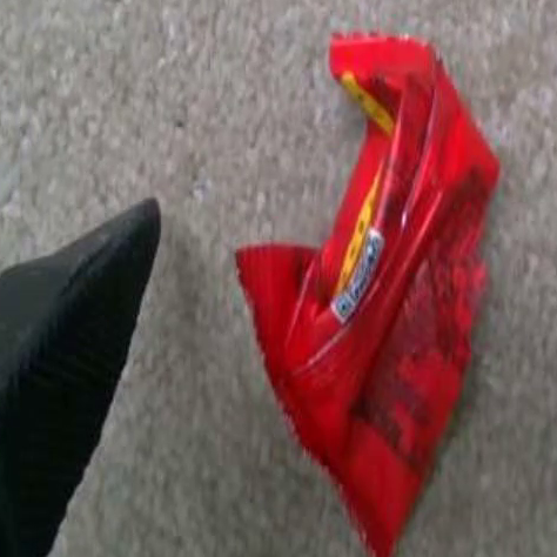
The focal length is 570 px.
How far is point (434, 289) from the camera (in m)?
0.116
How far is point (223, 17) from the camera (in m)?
0.138
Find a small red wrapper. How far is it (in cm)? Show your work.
Location: (364, 315)
Endpoints: (244, 246), (469, 334)
Size in pixels = √((469 − 244)² + (334 − 246)²) = 242 px
Real size ≈ 4.7 cm
Distance from the camera = focal length × real size ÷ size in pixels = 570 × 4.7 ÷ 242 = 11.1 cm
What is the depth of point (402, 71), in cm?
11.7
